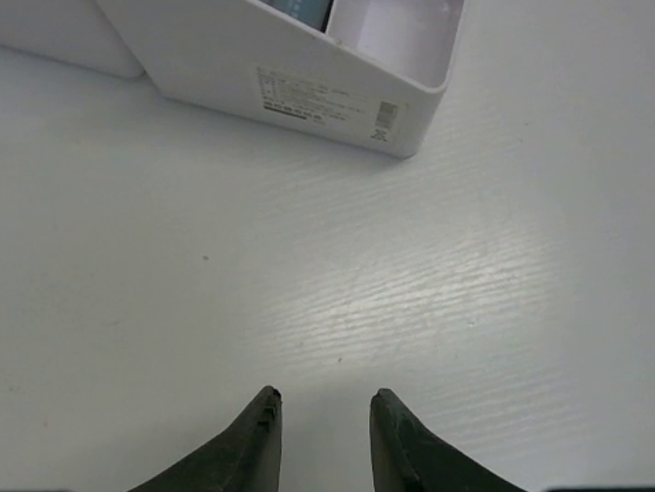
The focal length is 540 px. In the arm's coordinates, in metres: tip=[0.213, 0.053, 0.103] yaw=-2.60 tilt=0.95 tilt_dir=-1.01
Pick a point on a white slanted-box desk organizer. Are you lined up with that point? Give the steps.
White slanted-box desk organizer: pixel (363, 83)
Where the gripper would land, going straight down: (332, 390)
Gap right in the picture ~ 0.015 m
Gap up in the picture ~ 0.122 m
Picture right, in the arm's axes = (cos(yaw), sin(yaw)) = (cos(-2.60), sin(-2.60)) = (-0.857, -0.516)
Picture up, in the arm's axes = (-sin(yaw), cos(yaw)) = (0.516, -0.857)
Move = gap right * picture right + gap up * picture up = 0.015 * (-0.857, -0.516) + 0.122 * (0.516, -0.857) = (0.050, -0.112) m
Target = tip + move = (0.213, 0.053) + (0.050, -0.112) = (0.263, -0.059) m
Distance to move = sqrt(0.050**2 + (-0.112)**2) = 0.123 m
Lined up (within 0.02 m)? 0.123 >= 0.02, so no
